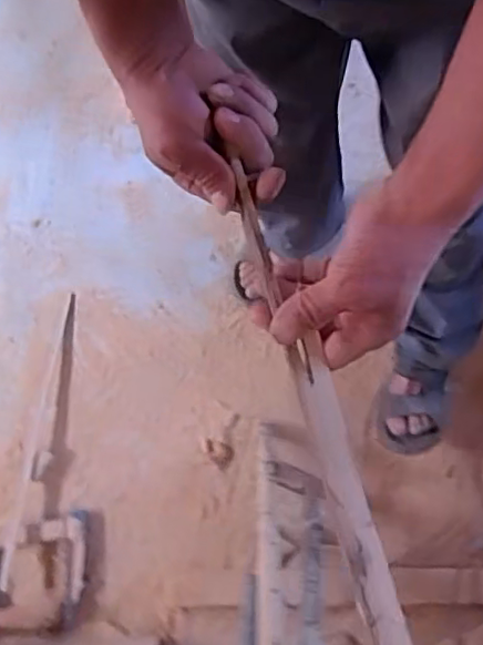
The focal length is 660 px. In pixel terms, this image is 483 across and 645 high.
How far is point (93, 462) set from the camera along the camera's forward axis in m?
1.187

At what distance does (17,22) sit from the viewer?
1.421m

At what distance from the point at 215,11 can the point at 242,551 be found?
2.769ft

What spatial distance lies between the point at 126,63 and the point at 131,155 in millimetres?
924

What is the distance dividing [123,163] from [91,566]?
741 mm

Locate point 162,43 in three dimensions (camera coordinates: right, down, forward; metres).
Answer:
(-0.056, -0.198, 0.447)

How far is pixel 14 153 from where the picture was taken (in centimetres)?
136.1

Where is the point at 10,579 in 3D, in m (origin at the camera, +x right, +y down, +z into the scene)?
(-0.366, 0.399, 1.142)

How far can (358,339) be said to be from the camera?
1.466ft

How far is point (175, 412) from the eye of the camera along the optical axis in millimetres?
1198

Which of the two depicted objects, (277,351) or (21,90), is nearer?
(277,351)

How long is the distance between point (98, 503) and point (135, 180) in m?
0.609

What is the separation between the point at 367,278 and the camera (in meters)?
0.396

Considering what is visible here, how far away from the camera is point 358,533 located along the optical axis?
461 mm

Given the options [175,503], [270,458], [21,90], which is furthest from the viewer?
[21,90]

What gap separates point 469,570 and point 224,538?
0.384 metres

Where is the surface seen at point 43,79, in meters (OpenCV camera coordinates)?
(-0.429, -0.530, 1.391)

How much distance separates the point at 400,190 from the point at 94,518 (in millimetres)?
925

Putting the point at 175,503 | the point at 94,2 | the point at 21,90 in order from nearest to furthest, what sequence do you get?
the point at 94,2 → the point at 175,503 → the point at 21,90

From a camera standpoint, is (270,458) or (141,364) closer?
(270,458)

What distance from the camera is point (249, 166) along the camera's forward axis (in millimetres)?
462

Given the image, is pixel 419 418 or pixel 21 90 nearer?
pixel 419 418

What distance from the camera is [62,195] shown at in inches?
52.40
